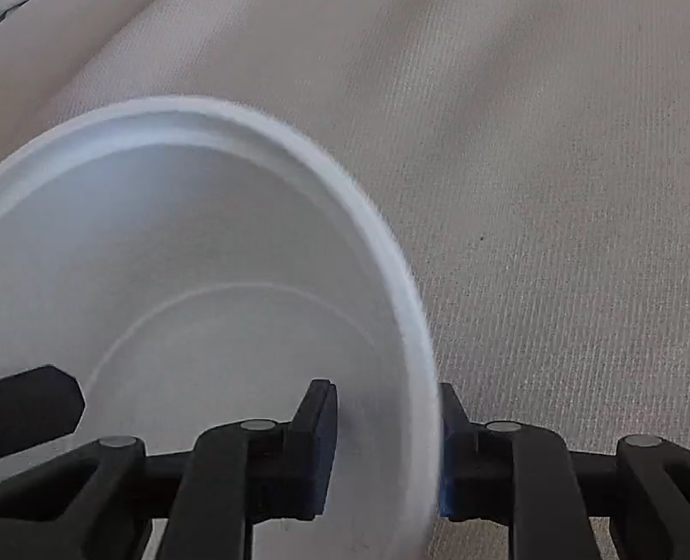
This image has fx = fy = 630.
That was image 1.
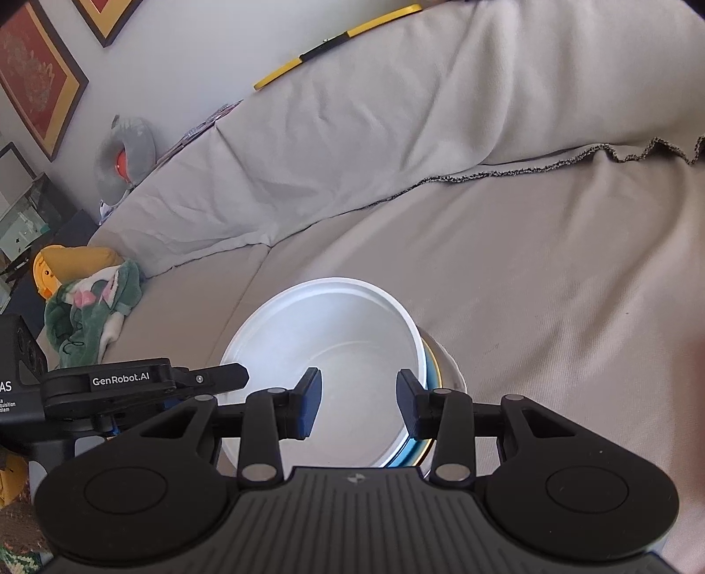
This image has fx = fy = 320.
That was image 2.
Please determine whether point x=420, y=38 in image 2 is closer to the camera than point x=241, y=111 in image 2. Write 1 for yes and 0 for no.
1
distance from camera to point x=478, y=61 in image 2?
around 0.358 m
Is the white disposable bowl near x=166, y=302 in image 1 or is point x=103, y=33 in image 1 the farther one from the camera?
point x=103, y=33 in image 1
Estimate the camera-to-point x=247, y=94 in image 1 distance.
around 0.229 m
